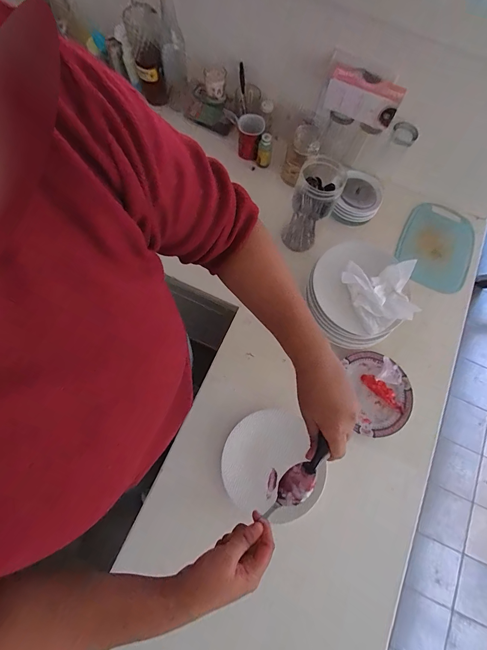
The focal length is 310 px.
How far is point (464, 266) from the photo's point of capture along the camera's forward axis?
0.750 m

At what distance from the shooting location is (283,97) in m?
0.742

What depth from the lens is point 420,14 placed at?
0.520m

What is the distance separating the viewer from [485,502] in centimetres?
129.6

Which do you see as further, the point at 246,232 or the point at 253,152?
the point at 253,152

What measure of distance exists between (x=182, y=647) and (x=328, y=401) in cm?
54.4

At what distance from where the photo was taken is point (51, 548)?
24.6cm

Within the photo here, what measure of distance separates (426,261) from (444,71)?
38.6 cm

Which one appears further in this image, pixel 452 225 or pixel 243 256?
pixel 452 225

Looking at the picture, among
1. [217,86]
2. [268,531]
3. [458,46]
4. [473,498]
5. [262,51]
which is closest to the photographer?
[268,531]

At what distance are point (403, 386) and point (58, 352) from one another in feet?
2.148

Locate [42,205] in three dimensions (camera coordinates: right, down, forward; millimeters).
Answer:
(-121, -72, 186)

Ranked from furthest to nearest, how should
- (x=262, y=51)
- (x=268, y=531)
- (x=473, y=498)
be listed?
(x=473, y=498), (x=262, y=51), (x=268, y=531)

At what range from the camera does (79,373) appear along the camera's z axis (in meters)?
0.229

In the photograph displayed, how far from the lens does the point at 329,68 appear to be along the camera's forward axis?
0.645 m

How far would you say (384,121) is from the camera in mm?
647

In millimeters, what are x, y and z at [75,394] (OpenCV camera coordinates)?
(-124, 51, 229)

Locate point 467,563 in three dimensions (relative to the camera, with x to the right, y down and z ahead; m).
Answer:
(0.885, 0.944, 1.224)

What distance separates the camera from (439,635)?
116.9 cm

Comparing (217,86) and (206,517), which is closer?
(206,517)

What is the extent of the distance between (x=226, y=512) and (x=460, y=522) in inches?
48.71

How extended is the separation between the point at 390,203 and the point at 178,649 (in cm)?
109.2

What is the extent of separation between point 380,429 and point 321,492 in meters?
0.175
